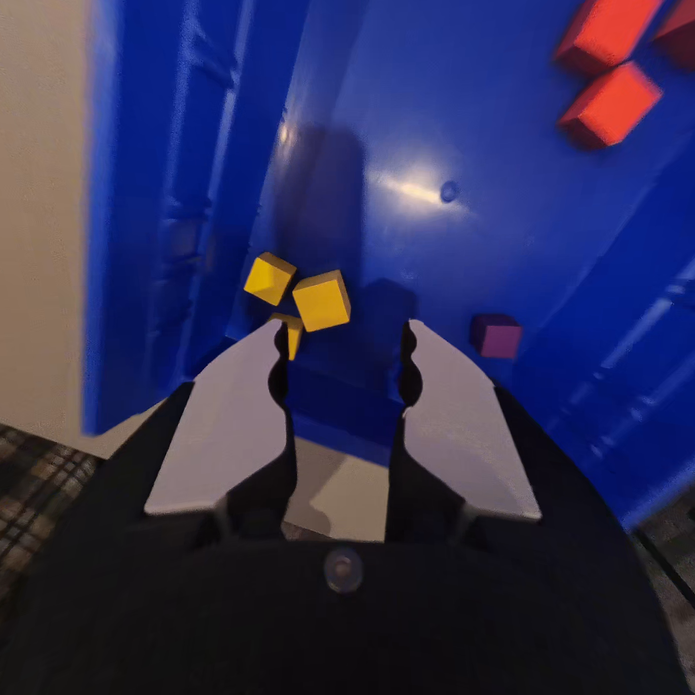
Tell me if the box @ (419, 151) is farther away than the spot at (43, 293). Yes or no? no
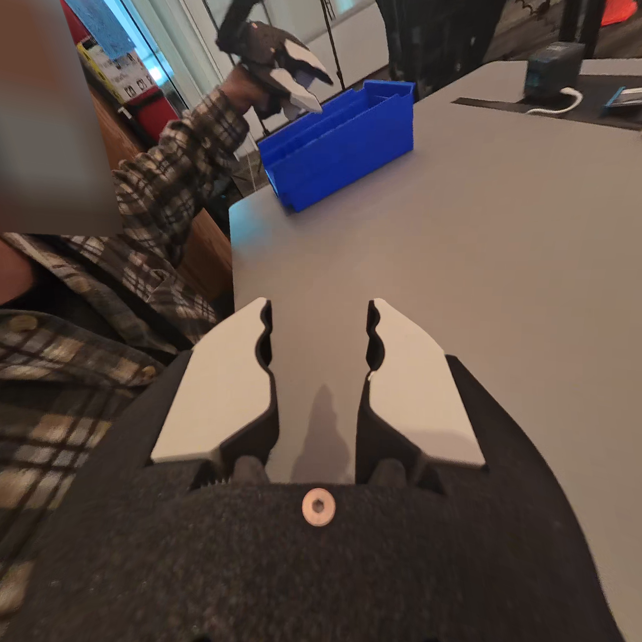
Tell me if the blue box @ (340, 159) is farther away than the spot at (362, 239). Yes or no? yes
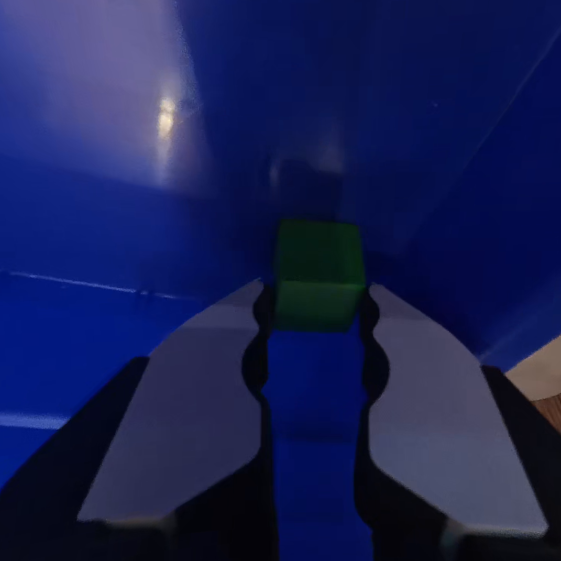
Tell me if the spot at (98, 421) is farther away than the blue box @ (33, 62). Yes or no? no
